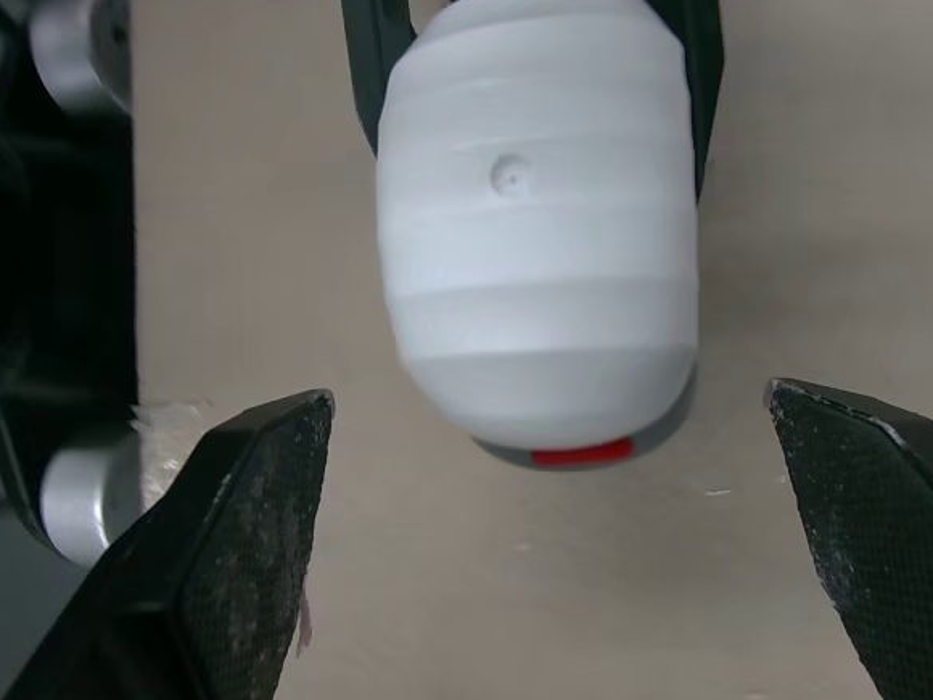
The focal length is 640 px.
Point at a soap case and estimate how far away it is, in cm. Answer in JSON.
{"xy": [534, 230], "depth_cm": 10.2}
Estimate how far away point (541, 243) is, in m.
0.102
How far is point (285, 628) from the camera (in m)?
0.078
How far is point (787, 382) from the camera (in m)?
0.094
